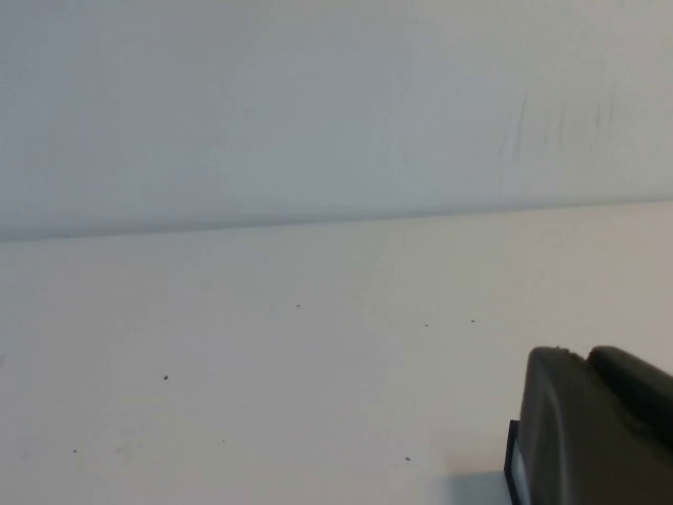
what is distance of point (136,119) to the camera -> 0.607 metres
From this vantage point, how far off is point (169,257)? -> 0.612 metres
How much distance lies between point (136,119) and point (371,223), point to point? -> 0.264 metres
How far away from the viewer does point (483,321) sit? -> 0.508 metres
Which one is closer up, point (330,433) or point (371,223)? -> point (330,433)
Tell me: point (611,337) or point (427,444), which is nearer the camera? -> point (427,444)
